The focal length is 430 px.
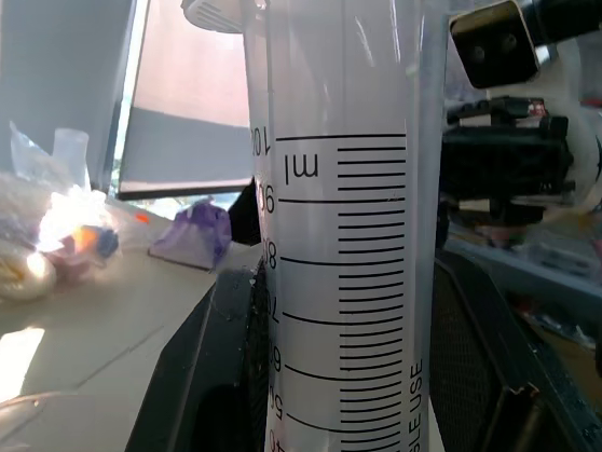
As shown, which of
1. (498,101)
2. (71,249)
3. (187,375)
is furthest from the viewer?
(71,249)

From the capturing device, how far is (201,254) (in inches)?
24.47

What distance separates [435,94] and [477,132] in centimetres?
11.8

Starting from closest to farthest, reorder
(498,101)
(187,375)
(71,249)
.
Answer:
(187,375) → (498,101) → (71,249)

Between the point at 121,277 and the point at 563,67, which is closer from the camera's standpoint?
the point at 563,67

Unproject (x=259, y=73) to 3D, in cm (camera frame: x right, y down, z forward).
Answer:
(-0.8, -2.8, 7.8)

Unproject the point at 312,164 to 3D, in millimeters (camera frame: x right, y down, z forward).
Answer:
(2, -11, 74)

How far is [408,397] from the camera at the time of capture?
0.277ft

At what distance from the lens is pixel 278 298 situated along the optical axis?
8.3 centimetres

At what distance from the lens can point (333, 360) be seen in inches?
3.12

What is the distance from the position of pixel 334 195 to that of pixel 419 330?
0.102ft

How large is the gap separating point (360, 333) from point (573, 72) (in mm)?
194

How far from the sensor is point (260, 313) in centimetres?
8.2

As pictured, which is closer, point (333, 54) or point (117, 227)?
point (333, 54)

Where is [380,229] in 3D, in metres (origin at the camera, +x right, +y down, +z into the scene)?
(0.014, 0.001, 0.074)

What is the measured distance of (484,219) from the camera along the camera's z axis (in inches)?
8.17

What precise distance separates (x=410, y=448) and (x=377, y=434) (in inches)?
0.40

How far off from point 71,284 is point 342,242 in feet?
1.65

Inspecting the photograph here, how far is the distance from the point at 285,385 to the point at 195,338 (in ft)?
0.09

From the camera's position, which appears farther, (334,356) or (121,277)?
(121,277)

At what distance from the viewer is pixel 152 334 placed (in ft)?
1.46

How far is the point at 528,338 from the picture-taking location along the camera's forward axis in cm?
6.5

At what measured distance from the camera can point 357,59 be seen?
0.07 meters
